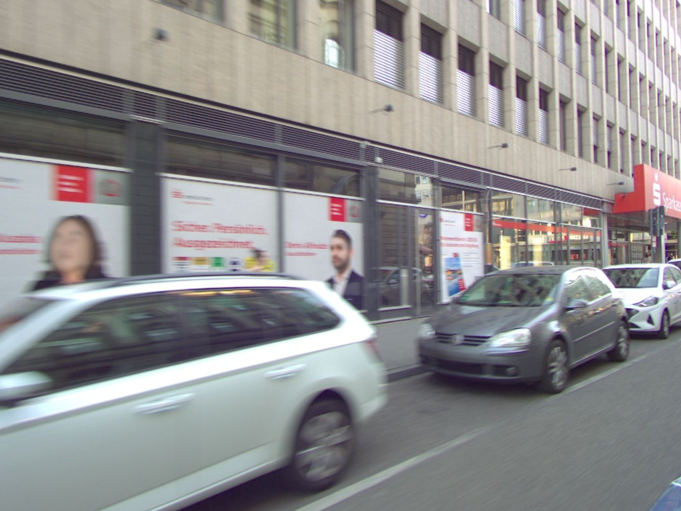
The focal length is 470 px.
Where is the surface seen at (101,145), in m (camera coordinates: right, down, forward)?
(-4.44, -1.97, 8.37)

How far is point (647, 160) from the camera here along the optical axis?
25.9 m

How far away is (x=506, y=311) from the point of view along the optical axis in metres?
5.87

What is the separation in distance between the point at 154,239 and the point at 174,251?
39 centimetres

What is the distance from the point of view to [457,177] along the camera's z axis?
12847mm

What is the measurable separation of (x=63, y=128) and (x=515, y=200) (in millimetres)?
14057

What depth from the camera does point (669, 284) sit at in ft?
33.1

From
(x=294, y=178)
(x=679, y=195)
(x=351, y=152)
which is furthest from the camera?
(x=679, y=195)

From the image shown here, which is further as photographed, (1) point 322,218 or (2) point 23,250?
(1) point 322,218

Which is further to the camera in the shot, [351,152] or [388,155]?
[388,155]

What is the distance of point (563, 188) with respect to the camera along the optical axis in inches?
706

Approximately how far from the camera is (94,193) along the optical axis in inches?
257

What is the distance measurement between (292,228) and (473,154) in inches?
271

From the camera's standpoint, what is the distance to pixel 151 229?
277 inches

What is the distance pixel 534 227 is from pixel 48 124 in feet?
47.1

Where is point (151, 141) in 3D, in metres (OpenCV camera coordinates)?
(-2.96, -1.72, 7.09)

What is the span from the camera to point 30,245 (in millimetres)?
5930

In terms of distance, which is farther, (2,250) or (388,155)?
(388,155)

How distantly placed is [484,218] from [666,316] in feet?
17.5

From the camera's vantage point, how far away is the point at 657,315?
948cm

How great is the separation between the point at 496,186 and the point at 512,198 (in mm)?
2315

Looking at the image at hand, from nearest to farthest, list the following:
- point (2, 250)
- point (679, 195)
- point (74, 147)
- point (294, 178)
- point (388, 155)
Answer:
point (2, 250) → point (74, 147) → point (388, 155) → point (294, 178) → point (679, 195)

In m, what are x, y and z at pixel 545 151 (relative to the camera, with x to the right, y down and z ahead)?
(7.11, -3.48, 16.67)
